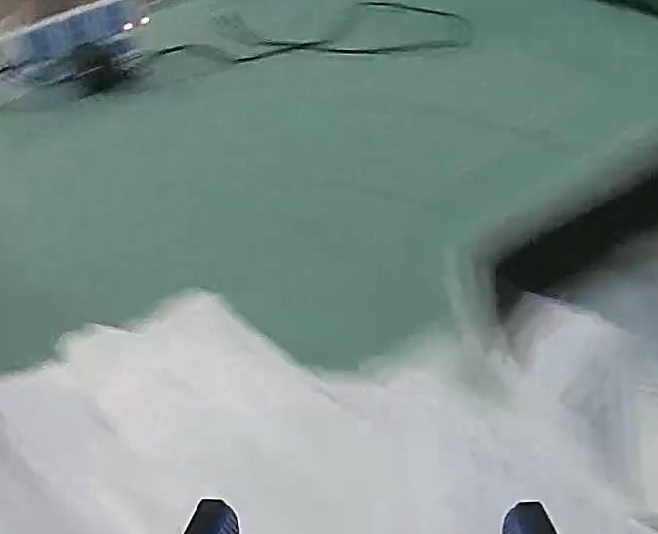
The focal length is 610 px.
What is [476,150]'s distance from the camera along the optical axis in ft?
1.397

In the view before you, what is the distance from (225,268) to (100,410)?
0.118 m

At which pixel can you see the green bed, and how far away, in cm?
[277,182], 40.2 cm

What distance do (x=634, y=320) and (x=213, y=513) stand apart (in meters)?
0.231

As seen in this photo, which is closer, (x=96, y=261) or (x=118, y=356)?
(x=118, y=356)

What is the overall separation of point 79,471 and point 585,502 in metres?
0.186

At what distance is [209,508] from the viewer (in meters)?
0.110

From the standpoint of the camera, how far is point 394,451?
21.1 cm

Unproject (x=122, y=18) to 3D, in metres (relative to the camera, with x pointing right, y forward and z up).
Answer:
(-0.218, 0.586, 0.269)

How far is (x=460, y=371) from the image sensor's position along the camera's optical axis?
0.236 metres

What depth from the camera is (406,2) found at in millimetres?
794

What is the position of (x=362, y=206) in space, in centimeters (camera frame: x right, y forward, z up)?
(2.0, 37.1, 3.7)

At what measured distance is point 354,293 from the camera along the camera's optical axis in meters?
0.307

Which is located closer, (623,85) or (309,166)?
(309,166)

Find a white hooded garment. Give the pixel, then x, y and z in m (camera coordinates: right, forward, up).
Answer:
(375, 520), at (0.015, 0.189, -0.083)

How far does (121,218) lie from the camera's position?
38.3 centimetres

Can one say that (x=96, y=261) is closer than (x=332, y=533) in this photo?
No

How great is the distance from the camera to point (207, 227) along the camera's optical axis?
0.364 m

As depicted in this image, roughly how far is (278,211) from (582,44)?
49.1 cm
